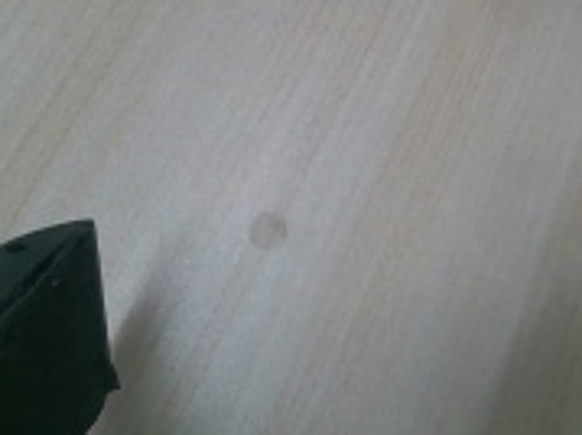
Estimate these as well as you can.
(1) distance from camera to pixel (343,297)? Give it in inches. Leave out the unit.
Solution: 4.5
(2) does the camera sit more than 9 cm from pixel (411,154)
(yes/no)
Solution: yes
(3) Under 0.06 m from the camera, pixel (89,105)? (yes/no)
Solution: no
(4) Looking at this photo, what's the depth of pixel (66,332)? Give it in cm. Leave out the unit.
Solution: 8.1
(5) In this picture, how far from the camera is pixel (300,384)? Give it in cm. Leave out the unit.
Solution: 11.0
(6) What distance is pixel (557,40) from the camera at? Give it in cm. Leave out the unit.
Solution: 13.1
